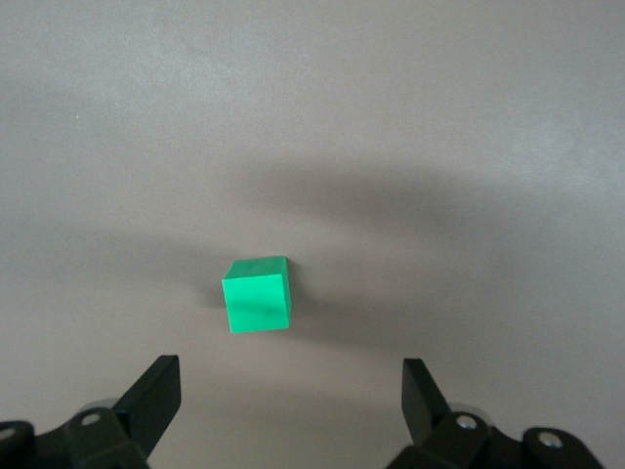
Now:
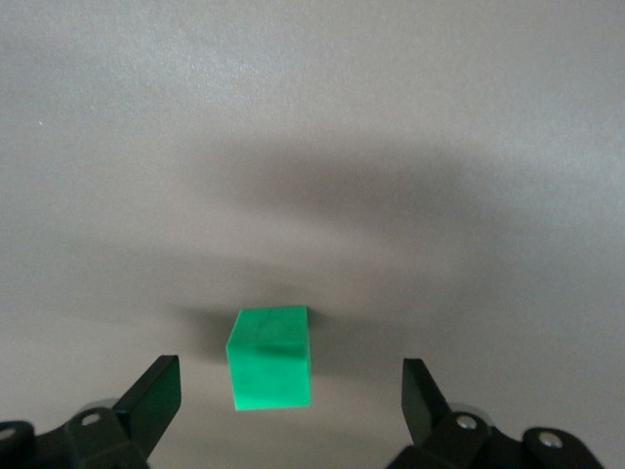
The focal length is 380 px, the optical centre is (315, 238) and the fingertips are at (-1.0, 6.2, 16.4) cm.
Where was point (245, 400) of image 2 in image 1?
[238, 324]
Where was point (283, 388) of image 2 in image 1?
[267, 313]
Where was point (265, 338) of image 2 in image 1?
[252, 274]
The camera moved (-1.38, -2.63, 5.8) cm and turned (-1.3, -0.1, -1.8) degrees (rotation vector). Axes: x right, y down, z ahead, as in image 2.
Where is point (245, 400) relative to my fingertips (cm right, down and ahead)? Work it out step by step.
Same point in image 1: (238, 324)
Lens distortion: small
Corrected for the turn = (238, 324) rotated by (1.3, 0.1, 1.8) degrees = (237, 313)
Parallax in y = 313 - 400 = -87 px
Pixels from centre = 313 - 238 = 75 px
Depth = (focal length * move down - pixels from centre * move ahead) / parallax = (380 * (-2.63) - 75 * 5.8) / (-87) = (-999.4 - 435) / (-87) = -1434.4 / (-87) = 16.5 cm
Right of the camera = (x - centre x) * depth / focal length = (245 - 315) * 16.5 / 380 = -3.0 cm
Down from the camera = (y - centre y) * depth / focal length = (400 - 238) * 16.5 / 380 = 7.0 cm
Offset = (right, down, depth) - fingertips = (-3.0, 7.0, 16.5) - (-1.0, 6.2, 16.4) = (-2.0, 0.8, 0.1) cm
Is that point where the fingertips would close? maybe
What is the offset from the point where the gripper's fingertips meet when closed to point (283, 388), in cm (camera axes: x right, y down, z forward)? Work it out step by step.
Same point in image 1: (267, 313)
Lens distortion: small
Corrected for the turn = (267, 313) rotated by (1.3, 0.1, 1.8) degrees = (266, 303)
Parallax in y = 303 - 388 = -85 px
Pixels from centre = 303 - 238 = 65 px
Depth = (focal length * move down - pixels from centre * move ahead) / parallax = (380 * (-2.63) - 65 * 5.8) / (-85) = (-999.4 - 377) / (-85) = -1376.4 / (-85) = 16.2 cm
Right of the camera = (x - centre x) * depth / focal length = (283 - 315) * 16.2 / 380 = -1.4 cm
Down from the camera = (y - centre y) * depth / focal length = (388 - 238) * 16.2 / 380 = 6.4 cm
Offset = (right, down, depth) - fingertips = (-1.4, 6.4, 16.2) - (-1.0, 6.2, 16.4) = (-0.4, 0.2, -0.2) cm
Is that point where the fingertips would close? yes
